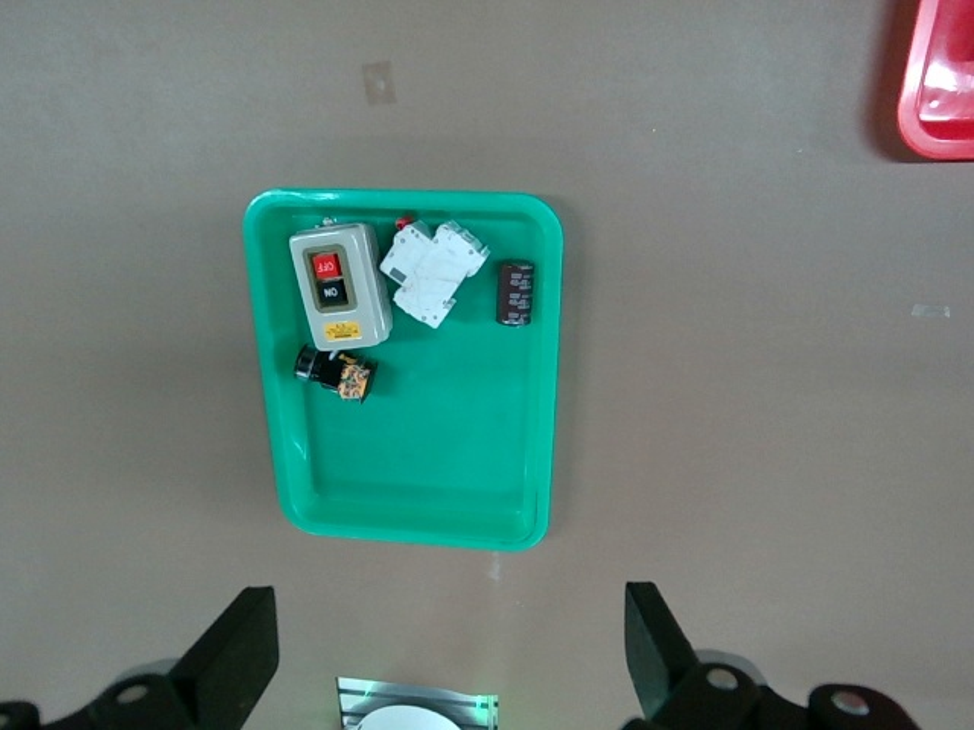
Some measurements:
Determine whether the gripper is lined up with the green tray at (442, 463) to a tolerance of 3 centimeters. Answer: No
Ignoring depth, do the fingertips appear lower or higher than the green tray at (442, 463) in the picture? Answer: Lower
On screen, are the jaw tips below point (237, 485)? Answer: Yes
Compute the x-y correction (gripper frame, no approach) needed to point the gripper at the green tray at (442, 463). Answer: 3.9 centimeters left / 6.2 centimeters down
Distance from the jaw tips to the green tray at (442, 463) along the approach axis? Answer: Roughly 40.4 centimeters
